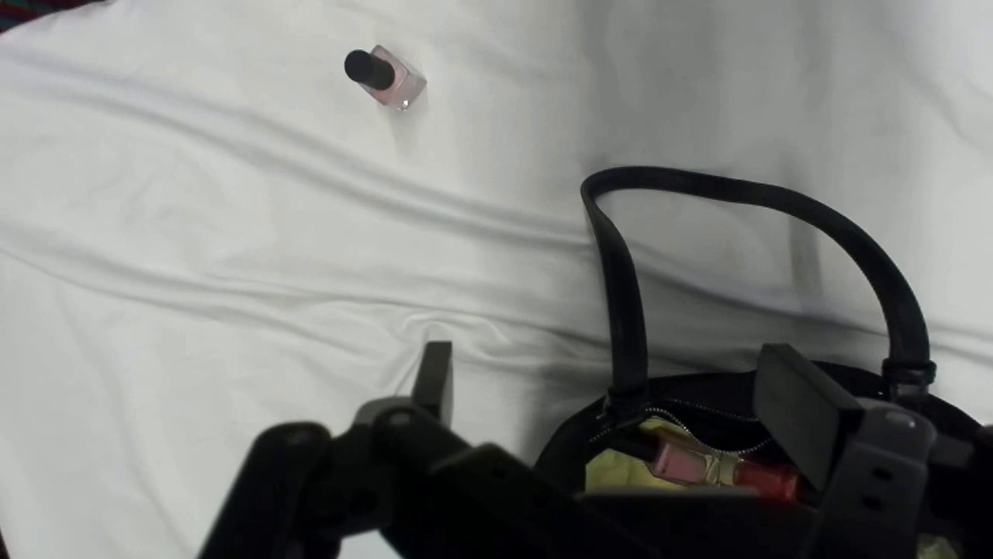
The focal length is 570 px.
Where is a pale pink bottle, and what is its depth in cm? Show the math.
Position in the image: (399, 82)
Opposite edges: (369, 94), (396, 57)
Apparent span = √((396 - 369)² + (94 - 57)²) = 46 px
Real span ≈ 2.9 cm
Depth = focal length · real span / apparent span = 570 · 2.9 / 46 = 35.9 cm
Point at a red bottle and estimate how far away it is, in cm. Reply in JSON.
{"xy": [767, 480], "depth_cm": 33.9}
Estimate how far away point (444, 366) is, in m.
0.141
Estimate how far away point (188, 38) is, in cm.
40.3
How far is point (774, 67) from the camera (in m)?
0.359
